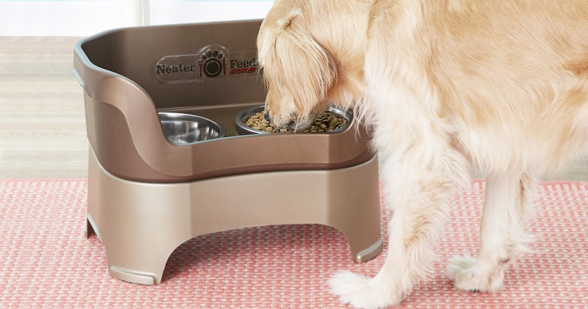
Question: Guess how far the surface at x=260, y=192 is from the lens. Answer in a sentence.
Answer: Looking through the camera, the surface at x=260, y=192 is about 1.80m away.

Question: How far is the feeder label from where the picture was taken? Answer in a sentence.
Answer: Looking through the camera, the feeder label is about 2.08m away.

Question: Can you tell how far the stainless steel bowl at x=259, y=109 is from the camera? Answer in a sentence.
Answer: The estimated depth of the stainless steel bowl at x=259, y=109 from the camera is 2.03m.

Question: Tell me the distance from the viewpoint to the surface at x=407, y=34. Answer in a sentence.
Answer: From the viewpoint of this photo, the surface at x=407, y=34 is 1.60m away.

